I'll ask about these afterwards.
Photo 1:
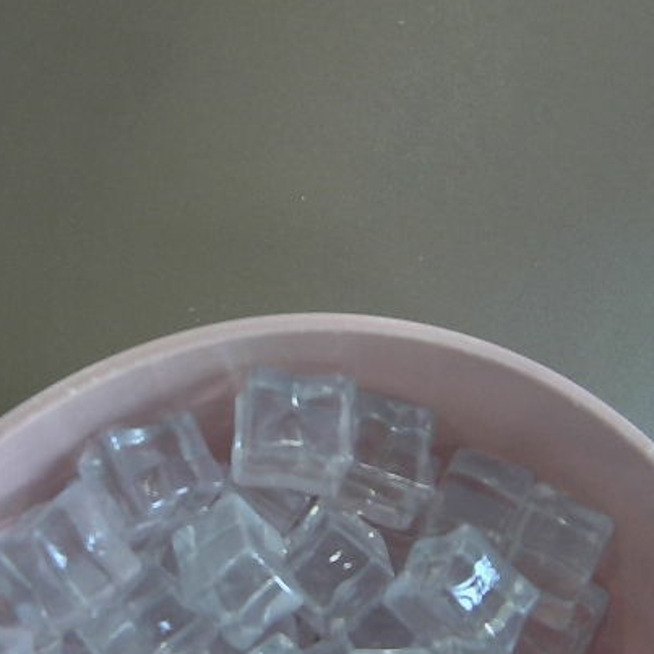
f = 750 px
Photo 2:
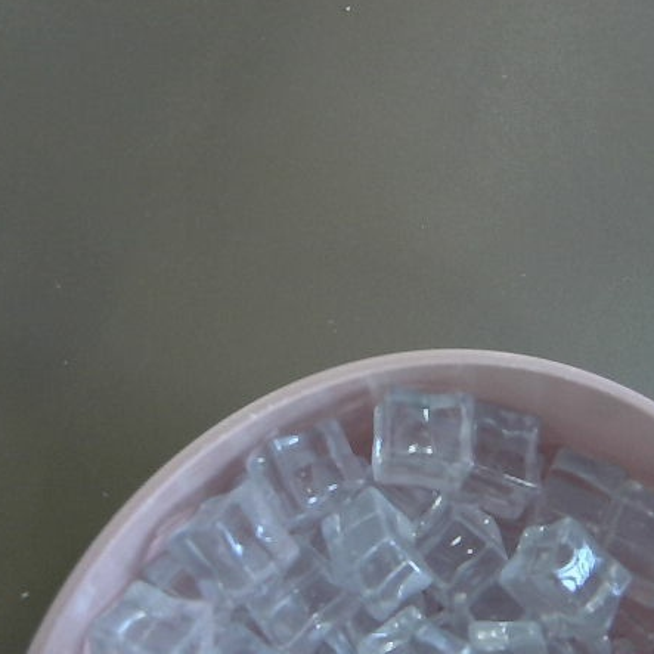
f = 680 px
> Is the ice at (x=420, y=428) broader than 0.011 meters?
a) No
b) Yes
b) Yes
